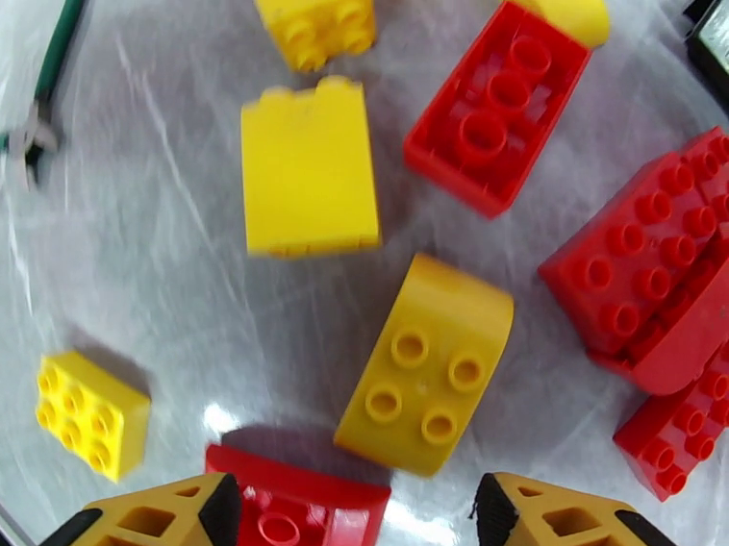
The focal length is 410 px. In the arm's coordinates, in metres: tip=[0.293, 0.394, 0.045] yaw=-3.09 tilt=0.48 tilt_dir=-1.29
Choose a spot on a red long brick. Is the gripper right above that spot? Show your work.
Red long brick: at (498, 106)
Going straight down, the gripper lands at: (369, 464)
Offset right in the image ≈ 0.035 m
Offset up in the image ≈ 0.098 m
Image right, in the arm's axes = (cos(yaw), sin(yaw)) = (cos(-3.09), sin(-3.09)) = (-0.999, -0.052)
Image up, in the arm's axes = (-sin(yaw), cos(yaw)) = (0.052, -0.999)
Move = offset right · image right + offset up · image up = 0.035 · (-0.999, -0.052) + 0.098 · (0.052, -0.999) = (-0.030, -0.100) m
New position = tip + move = (0.293, 0.394) + (-0.030, -0.100) = (0.263, 0.294) m
Length of the move = √((-0.030)² + (-0.100)²) = 0.104 m
Lined up (within 0.02 m)? 0.104 ≥ 0.02, so no
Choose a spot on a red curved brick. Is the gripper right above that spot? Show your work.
Red curved brick: at (296, 518)
Going straight down, the gripper lands at: (369, 464)
Offset right in the image ≈ -0.022 m
Offset up in the image ≈ -0.019 m
Image right, in the arm's axes = (cos(yaw), sin(yaw)) = (cos(-3.09), sin(-3.09)) = (-0.999, -0.052)
Image up, in the arm's axes = (-sin(yaw), cos(yaw)) = (0.052, -0.999)
Move = offset right · image right + offset up · image up = -0.022 · (-0.999, -0.052) + (-0.019) · (0.052, -0.999) = (0.021, 0.020) m
New position = tip + move = (0.293, 0.394) + (0.021, 0.020) = (0.314, 0.414) m
Length of the move = √(0.021² + 0.020²) = 0.029 m
Lined up (within 0.02 m)? 0.029 ≥ 0.02, so no
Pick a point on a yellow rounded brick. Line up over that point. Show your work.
Yellow rounded brick: at (426, 369)
Going straight down, the gripper lands at: (369, 464)
Offset right in the image ≈ 0.015 m
Offset up in the image ≈ 0.029 m
Image right, in the arm's axes = (cos(yaw), sin(yaw)) = (cos(-3.09), sin(-3.09)) = (-0.999, -0.052)
Image up, in the arm's axes = (-sin(yaw), cos(yaw)) = (0.052, -0.999)
Move = offset right · image right + offset up · image up = 0.015 · (-0.999, -0.052) + 0.029 · (0.052, -0.999) = (-0.013, -0.030) m
New position = tip + move = (0.293, 0.394) + (-0.013, -0.030) = (0.280, 0.364) m
Length of the move = √((-0.013)² + (-0.030)²) = 0.033 m
Lined up to begin with (within 0.02 m)? 0.033 ≥ 0.02, so no
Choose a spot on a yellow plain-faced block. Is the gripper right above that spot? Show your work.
Yellow plain-faced block: at (311, 168)
Going straight down, the gripper lands at: (369, 464)
Offset right in the image ≈ -0.012 m
Offset up in the image ≈ 0.079 m
Image right, in the arm's axes = (cos(yaw), sin(yaw)) = (cos(-3.09), sin(-3.09)) = (-0.999, -0.052)
Image up, in the arm's axes = (-sin(yaw), cos(yaw)) = (0.052, -0.999)
Move = offset right · image right + offset up · image up = -0.012 · (-0.999, -0.052) + 0.079 · (0.052, -0.999) = (0.016, -0.078) m
New position = tip + move = (0.293, 0.394) + (0.016, -0.078) = (0.309, 0.316) m
Length of the move = √(0.016² + (-0.078)²) = 0.080 m
Lined up (within 0.02 m)? 0.080 ≥ 0.02, so no
